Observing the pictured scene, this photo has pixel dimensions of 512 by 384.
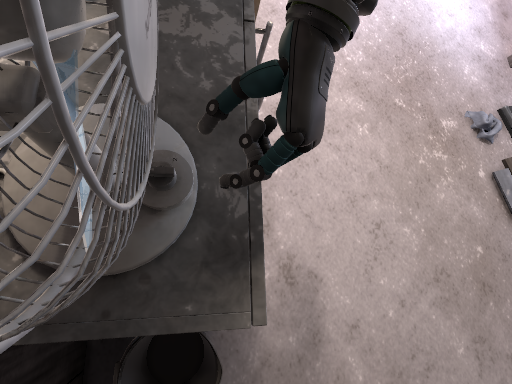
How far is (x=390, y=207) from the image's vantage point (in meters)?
1.41

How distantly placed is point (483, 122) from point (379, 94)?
1.932 feet

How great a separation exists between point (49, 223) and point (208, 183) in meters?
0.18

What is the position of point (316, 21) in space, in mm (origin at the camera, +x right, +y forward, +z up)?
(49, 237, 138)

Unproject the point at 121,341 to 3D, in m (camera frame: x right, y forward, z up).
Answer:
(-0.482, 1.048, -0.535)

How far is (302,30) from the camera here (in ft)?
0.78

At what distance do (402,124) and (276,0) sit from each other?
0.97 metres

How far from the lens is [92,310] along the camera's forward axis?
31.6 cm

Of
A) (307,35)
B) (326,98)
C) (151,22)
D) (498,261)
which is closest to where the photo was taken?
(151,22)

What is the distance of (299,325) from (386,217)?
64.7 centimetres

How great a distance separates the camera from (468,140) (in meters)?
1.62

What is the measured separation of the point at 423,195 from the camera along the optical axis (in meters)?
1.47

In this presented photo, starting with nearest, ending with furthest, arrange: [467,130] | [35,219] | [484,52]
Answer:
[35,219] < [467,130] < [484,52]

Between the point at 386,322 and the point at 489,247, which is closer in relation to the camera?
the point at 386,322

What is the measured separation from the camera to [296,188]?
52.88 inches

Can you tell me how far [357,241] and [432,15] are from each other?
157.8 centimetres

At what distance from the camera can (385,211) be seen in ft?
4.60

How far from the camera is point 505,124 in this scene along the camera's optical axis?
5.601 ft

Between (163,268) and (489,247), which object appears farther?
(489,247)

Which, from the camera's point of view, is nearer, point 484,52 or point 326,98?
point 326,98

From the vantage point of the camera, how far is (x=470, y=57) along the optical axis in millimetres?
1812

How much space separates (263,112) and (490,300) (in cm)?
139.8

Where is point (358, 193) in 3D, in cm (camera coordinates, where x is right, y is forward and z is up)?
(49.0, 139.9, -0.7)
